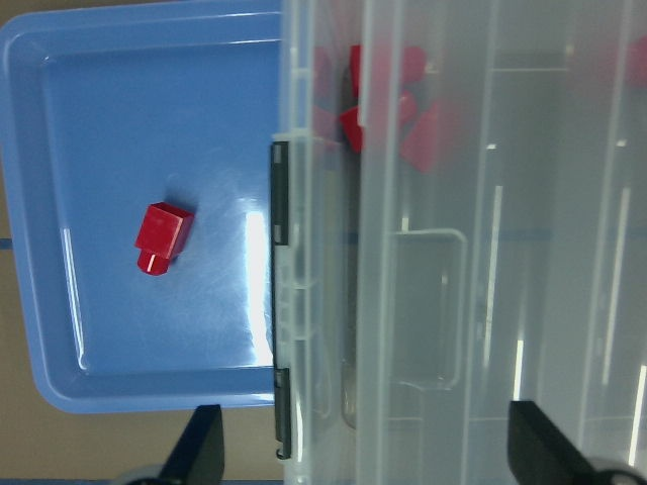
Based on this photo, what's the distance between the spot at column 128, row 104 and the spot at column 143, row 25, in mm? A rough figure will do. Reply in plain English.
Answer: Straight-line distance, the spot at column 128, row 104 to the spot at column 143, row 25: 65 millimetres.
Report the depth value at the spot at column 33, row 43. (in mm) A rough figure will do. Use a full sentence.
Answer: The camera sees the spot at column 33, row 43 at a depth of 372 millimetres.
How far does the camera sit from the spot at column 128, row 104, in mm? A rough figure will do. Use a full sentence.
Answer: The camera depth at the spot at column 128, row 104 is 393 millimetres.
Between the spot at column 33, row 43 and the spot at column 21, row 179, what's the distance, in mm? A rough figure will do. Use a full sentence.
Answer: The Euclidean distance from the spot at column 33, row 43 to the spot at column 21, row 179 measures 109 millimetres.
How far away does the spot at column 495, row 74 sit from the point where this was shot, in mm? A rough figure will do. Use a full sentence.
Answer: The spot at column 495, row 74 is at a depth of 376 millimetres.
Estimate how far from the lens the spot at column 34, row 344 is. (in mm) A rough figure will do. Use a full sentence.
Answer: In camera coordinates, the spot at column 34, row 344 has a depth of 402 millimetres.
